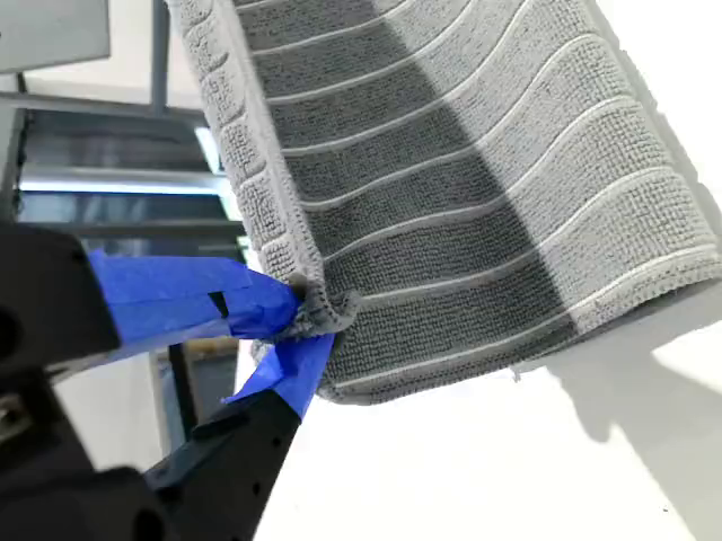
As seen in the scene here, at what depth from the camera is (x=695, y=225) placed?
0.14m

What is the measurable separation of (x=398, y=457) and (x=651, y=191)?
0.734 feet

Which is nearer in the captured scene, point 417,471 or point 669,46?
point 669,46

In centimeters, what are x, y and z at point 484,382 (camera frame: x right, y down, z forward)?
(5.5, 5.2, 23.5)

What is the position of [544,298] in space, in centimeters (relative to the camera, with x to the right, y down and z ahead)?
(5.7, 0.9, 16.3)

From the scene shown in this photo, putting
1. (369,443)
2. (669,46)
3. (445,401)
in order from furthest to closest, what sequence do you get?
(369,443), (445,401), (669,46)

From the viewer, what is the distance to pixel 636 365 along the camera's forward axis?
0.17m

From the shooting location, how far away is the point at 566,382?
0.635 ft

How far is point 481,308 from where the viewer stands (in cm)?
16.8

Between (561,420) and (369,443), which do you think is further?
(369,443)

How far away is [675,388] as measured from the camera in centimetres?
15.9

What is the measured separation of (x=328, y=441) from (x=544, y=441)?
23.3 cm

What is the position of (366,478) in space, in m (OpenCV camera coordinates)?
(0.001, 0.144, 0.353)

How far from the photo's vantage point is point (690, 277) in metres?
0.13

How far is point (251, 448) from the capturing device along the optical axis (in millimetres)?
94

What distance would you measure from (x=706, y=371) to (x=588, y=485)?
0.216 feet

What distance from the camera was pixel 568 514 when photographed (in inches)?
7.81

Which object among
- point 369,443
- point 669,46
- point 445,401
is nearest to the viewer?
point 669,46

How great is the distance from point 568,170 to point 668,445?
0.09m

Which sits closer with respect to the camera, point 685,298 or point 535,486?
point 685,298

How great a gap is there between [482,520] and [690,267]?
16.6cm

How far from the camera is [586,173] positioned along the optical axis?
156 mm

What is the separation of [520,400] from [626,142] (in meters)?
0.11
